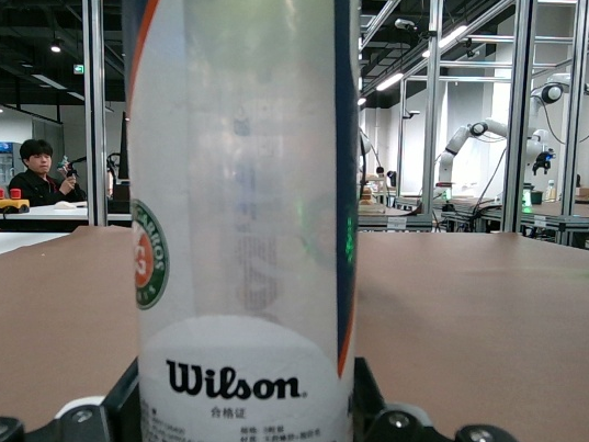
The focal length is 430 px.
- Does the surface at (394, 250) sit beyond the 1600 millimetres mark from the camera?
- no
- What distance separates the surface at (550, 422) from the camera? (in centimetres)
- approx. 25.4 centimetres
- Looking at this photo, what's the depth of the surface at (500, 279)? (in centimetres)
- approx. 64.6 centimetres
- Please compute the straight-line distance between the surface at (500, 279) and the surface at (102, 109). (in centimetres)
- approx. 102.7 centimetres
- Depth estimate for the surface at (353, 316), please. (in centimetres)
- approx. 11.6 centimetres
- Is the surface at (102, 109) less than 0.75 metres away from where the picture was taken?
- no
